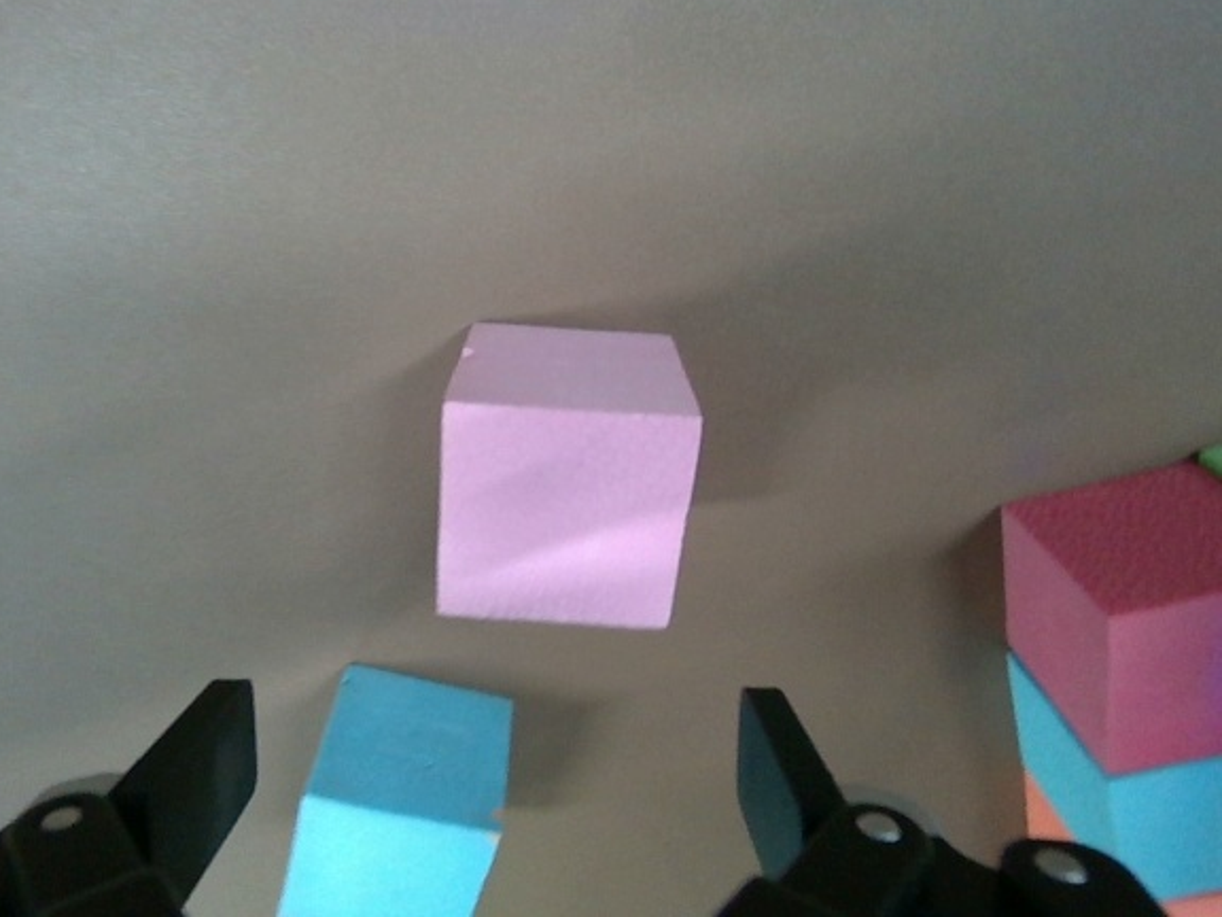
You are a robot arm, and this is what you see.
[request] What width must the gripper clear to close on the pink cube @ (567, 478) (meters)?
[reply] It measures about 0.060 m.
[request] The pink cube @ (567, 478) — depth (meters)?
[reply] Around 0.195 m.
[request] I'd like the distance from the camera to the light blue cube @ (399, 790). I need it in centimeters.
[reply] I'd estimate 25.5 cm.
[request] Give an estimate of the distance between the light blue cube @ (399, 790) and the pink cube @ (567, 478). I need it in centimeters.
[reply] I get 12.8 cm.
